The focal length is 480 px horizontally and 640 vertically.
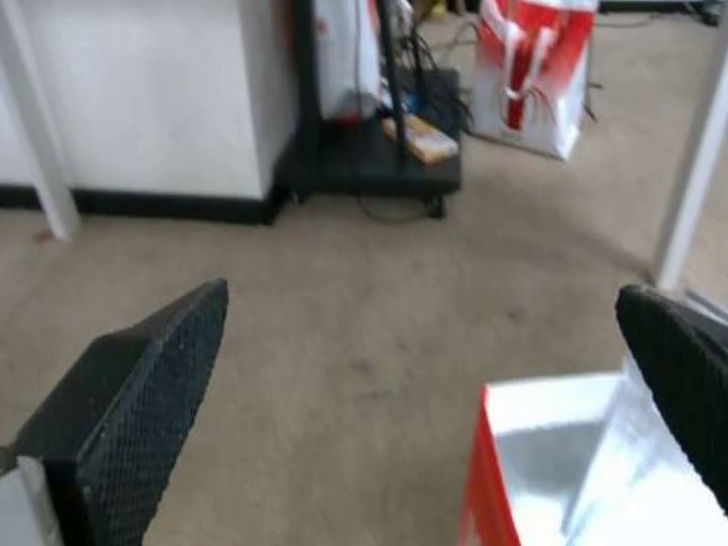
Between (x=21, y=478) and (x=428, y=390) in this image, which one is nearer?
(x=21, y=478)

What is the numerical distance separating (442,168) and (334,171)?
0.233 m

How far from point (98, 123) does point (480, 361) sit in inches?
33.19

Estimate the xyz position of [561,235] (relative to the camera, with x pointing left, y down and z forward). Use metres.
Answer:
(-0.410, -0.057, 0.972)

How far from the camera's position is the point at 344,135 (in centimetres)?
115.3

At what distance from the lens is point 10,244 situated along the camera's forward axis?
100.8 cm

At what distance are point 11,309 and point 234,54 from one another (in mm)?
529

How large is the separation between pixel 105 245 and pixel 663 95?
171.2cm

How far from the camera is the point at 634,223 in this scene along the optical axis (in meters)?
1.002

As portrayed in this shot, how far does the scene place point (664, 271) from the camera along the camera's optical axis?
824 mm

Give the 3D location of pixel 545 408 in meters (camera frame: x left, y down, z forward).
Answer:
(-0.103, 0.059, 0.266)

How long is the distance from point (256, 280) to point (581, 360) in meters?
0.573

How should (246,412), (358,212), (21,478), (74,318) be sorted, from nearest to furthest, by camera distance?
(21,478)
(246,412)
(74,318)
(358,212)

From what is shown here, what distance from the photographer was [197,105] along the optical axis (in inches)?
37.05

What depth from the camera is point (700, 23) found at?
91.10 inches

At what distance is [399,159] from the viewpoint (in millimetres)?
1057

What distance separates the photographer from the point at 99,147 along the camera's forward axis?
1.012 m

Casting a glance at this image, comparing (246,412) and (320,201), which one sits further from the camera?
(320,201)

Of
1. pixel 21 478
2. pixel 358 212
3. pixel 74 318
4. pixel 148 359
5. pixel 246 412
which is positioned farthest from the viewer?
pixel 358 212

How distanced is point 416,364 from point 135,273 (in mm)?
568

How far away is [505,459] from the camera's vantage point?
10.84 inches

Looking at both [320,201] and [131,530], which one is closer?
[131,530]

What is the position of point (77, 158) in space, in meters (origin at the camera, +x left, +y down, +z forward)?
(0.618, -0.184, 1.031)
